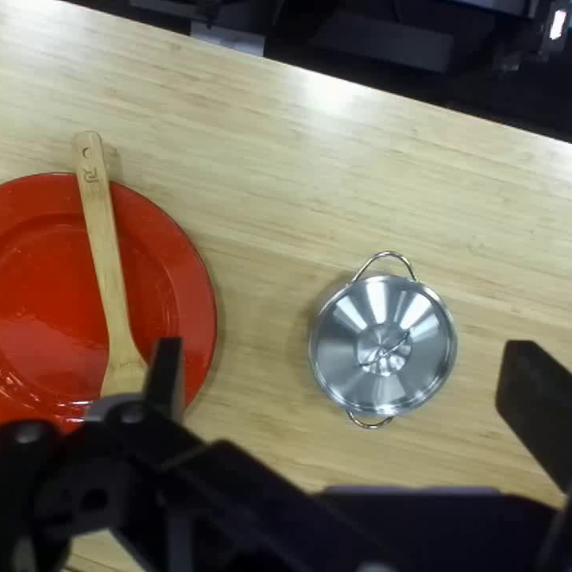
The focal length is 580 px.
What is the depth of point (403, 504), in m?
0.09
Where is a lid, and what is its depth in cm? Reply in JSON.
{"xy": [347, 369], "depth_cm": 48.4}
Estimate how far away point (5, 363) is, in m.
0.54
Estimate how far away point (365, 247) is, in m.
0.52
